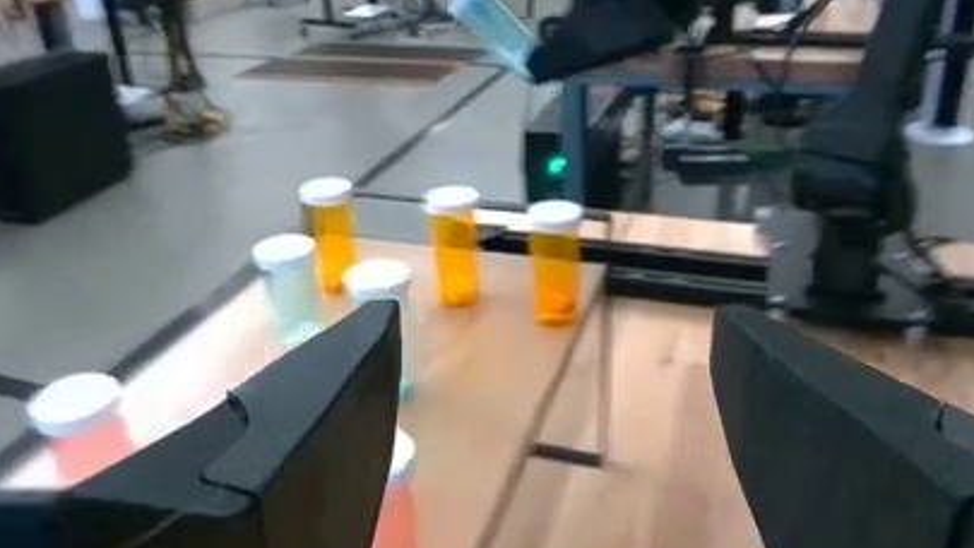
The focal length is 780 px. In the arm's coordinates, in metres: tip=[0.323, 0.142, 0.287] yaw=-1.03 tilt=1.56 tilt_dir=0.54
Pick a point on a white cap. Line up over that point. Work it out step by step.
White cap: at (75, 402)
Where the gripper would land: below the picture
Offset right in the picture: about -0.159 m
Offset up in the picture: about 0.122 m
Picture right, in the arm's axes = (cos(yaw), sin(yaw)) = (cos(-1.03), sin(-1.03)) = (0.515, -0.857)
Picture up, in the arm's axes = (-sin(yaw), cos(yaw)) = (0.857, 0.515)
Move = offset right * picture right + offset up * picture up = -0.159 * (0.515, -0.857) + 0.122 * (0.857, 0.515) = (0.023, 0.199) m
New position = tip + move = (0.323, 0.142) + (0.023, 0.199) = (0.346, 0.341) m
Distance to move = sqrt(0.023^2 + 0.199^2) = 0.200 m
Lined up before moving (within 0.02 m)? 0.200 >= 0.02, so no
